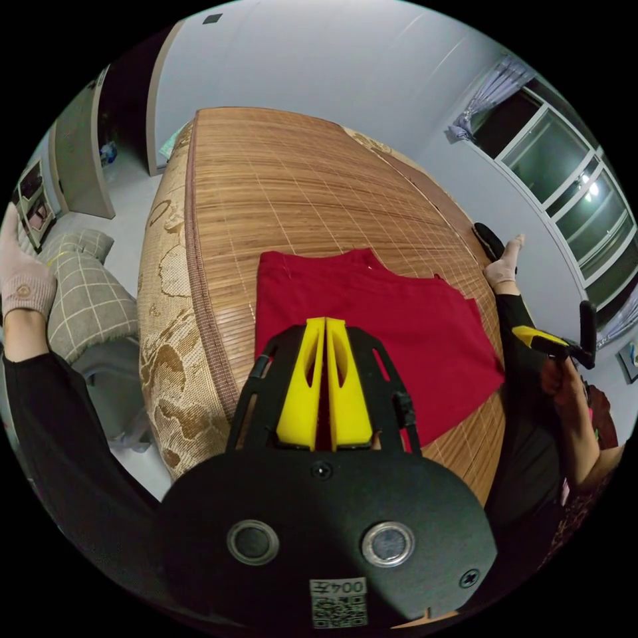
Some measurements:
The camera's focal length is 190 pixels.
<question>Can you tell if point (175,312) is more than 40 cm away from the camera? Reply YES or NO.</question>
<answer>NO</answer>
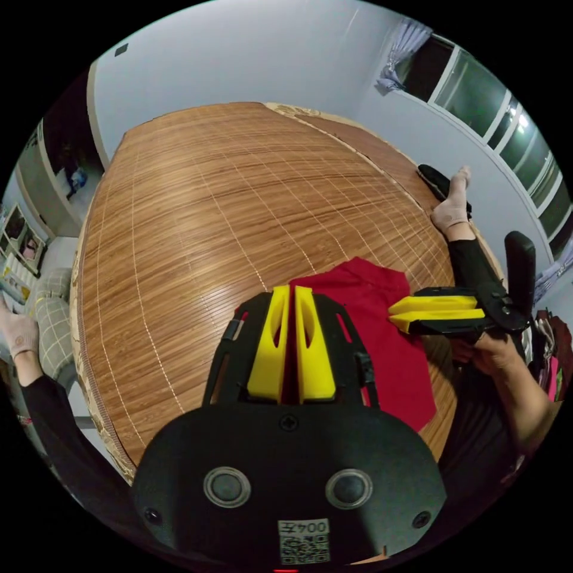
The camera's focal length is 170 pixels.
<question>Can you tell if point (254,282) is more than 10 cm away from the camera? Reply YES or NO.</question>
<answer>YES</answer>
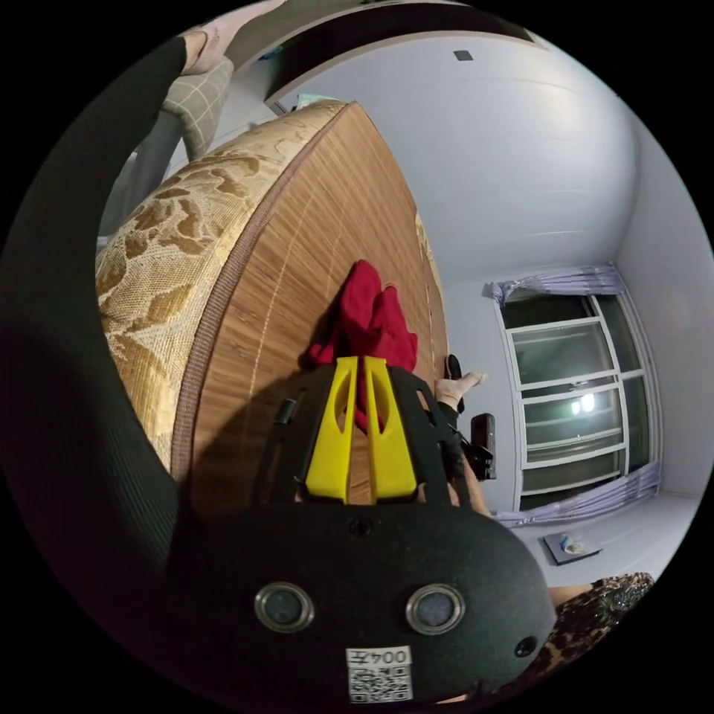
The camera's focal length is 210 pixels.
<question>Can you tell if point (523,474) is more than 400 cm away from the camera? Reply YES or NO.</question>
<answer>NO</answer>
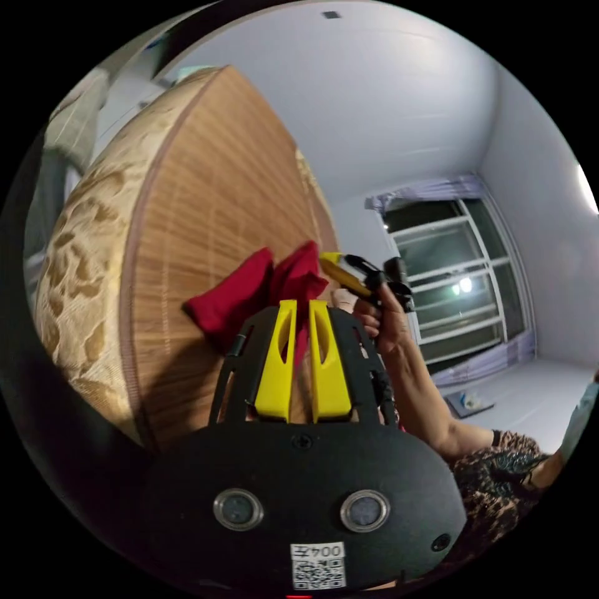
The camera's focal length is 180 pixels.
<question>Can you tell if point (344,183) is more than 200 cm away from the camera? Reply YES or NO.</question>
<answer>YES</answer>
